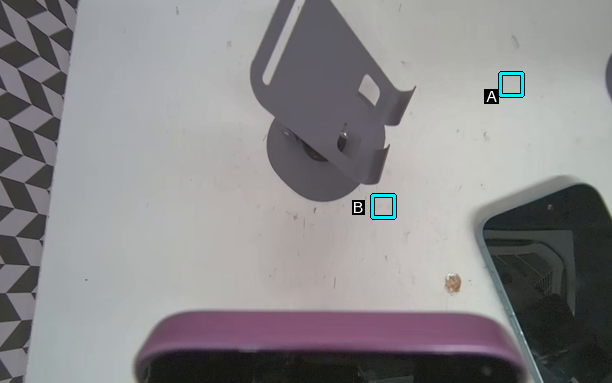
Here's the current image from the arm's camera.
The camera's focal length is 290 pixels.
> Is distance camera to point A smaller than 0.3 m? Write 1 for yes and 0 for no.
1
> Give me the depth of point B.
0.202 m
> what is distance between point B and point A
0.120 m
